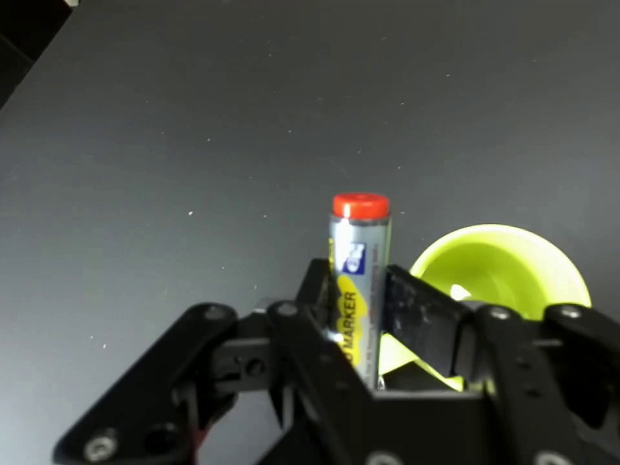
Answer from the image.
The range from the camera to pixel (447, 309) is thirteen centimetres.
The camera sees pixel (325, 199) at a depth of thirty-six centimetres.
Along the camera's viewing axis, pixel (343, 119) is thirty-seven centimetres out.
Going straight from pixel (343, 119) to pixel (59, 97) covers twenty-five centimetres.
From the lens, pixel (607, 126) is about thirty-five centimetres away.
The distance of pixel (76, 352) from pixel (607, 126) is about forty-two centimetres.
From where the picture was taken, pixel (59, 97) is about forty centimetres away.
